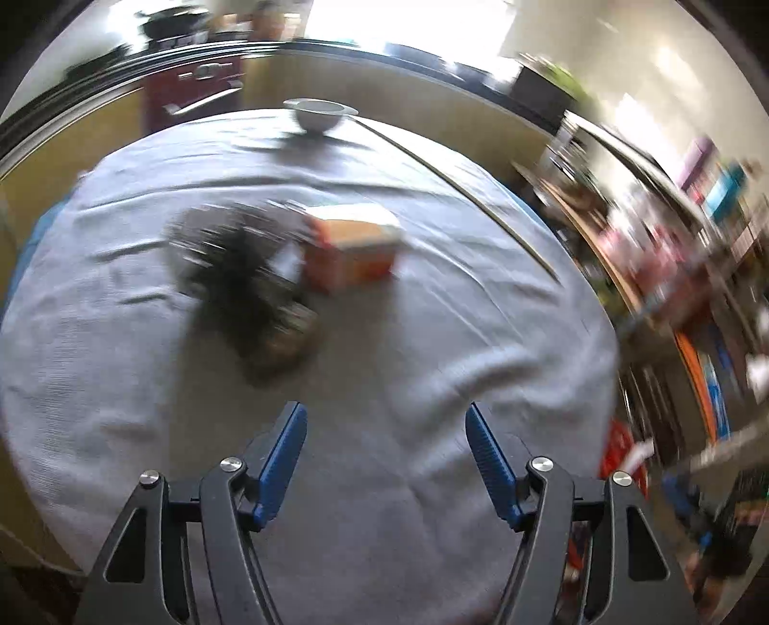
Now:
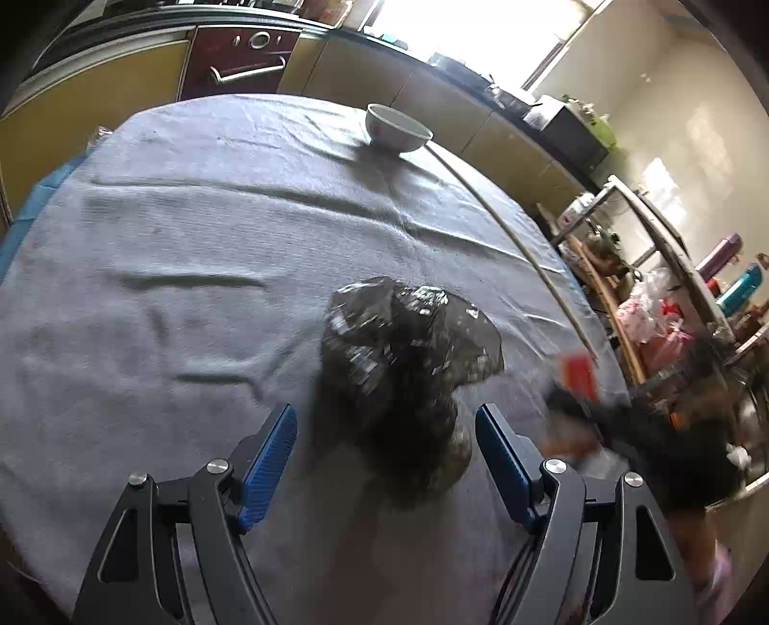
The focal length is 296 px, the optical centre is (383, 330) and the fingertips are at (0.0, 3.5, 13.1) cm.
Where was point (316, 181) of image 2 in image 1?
[238, 169]
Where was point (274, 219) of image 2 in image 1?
[204, 201]
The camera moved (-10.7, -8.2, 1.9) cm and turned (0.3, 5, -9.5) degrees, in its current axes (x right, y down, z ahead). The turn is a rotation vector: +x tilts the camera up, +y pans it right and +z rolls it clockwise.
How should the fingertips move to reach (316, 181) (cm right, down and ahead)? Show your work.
Same point in image 1: (238, 169)
Lens distortion: too large to triangulate
Depth by eye ≈ 28.1 cm
Right of the camera ≈ -7.2 cm
Down from the camera ≈ -15.8 cm
From the fingertips = (right, down, depth) − fingertips = (-7.2, -15.8, 28.1) − (0.0, 3.5, 13.1) = (-7.2, -19.3, 15.0) cm
If I closed now, would that point be between the fingertips? no
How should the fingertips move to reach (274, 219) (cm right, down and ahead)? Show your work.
Same point in image 1: (204, 201)
Lens distortion: too large to triangulate
Depth by eye ≈ 22.6 cm
Right of the camera ≈ -9.3 cm
Down from the camera ≈ -9.4 cm
From the fingertips = (right, down, depth) − fingertips = (-9.3, -9.4, 22.6) − (0.0, 3.5, 13.1) = (-9.3, -12.9, 9.5) cm
If I closed now, would that point be between the fingertips? no
